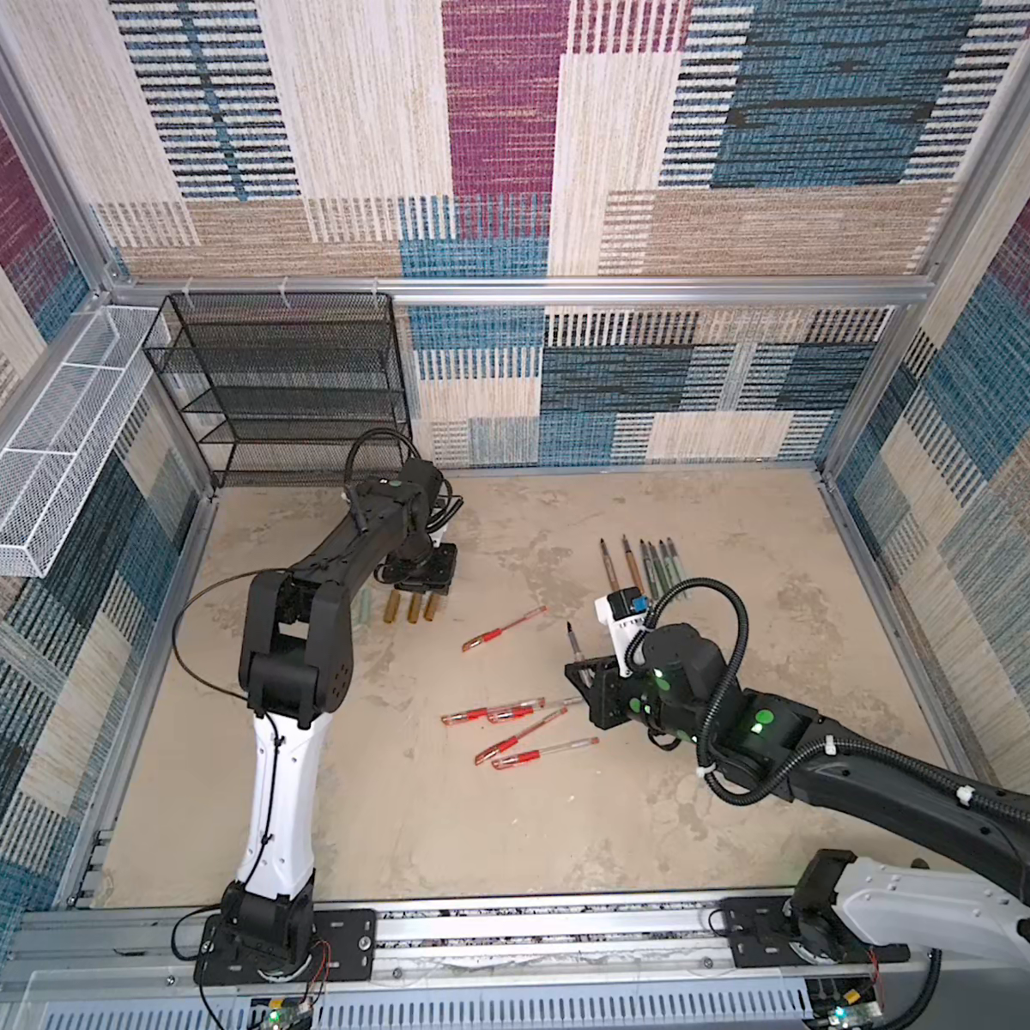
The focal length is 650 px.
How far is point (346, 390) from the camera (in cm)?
112.1
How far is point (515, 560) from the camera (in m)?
1.10
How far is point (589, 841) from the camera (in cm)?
82.1
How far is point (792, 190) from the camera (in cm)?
87.4
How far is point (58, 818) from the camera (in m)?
0.84
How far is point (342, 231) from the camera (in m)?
0.90
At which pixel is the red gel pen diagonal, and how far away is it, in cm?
(507, 743), 90.2 cm
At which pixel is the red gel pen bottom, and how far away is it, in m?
(518, 757), 0.887 m
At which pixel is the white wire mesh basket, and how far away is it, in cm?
(11, 520), 71.3 cm
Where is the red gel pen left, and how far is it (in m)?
(489, 716), 0.921 m
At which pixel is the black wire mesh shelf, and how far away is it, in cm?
(313, 385), 111.4 cm
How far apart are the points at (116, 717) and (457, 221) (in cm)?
87.6
